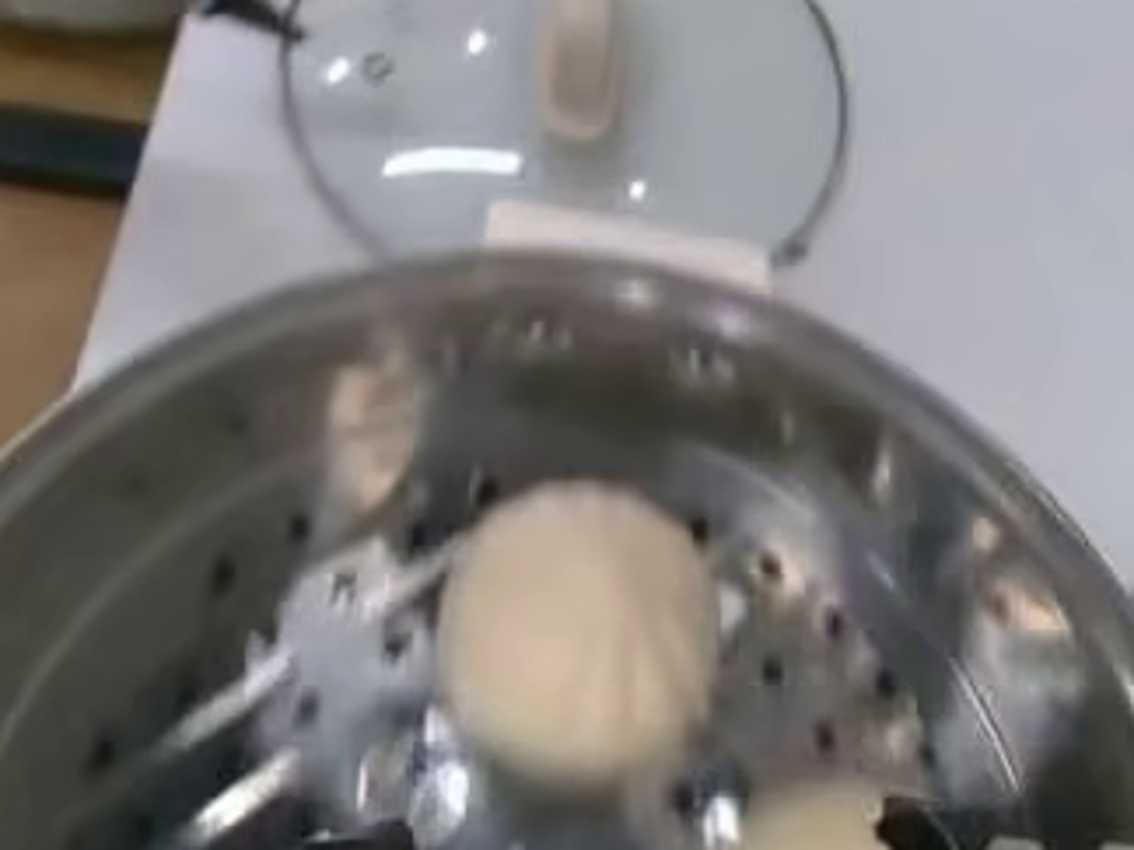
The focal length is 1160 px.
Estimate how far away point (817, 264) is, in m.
0.531
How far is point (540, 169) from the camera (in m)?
0.526
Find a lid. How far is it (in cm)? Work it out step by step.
Location: (421, 113)
Endpoints: (284, 70), (844, 84)
Size in the image = sqrt((844 - 284)^2 + (84 - 70)^2) = 560 px
Physical size: about 27.3 cm
Distance = focal length * physical size / size in the image = 1160 * 27.3 / 560 = 56.5 cm
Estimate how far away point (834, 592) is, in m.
0.317
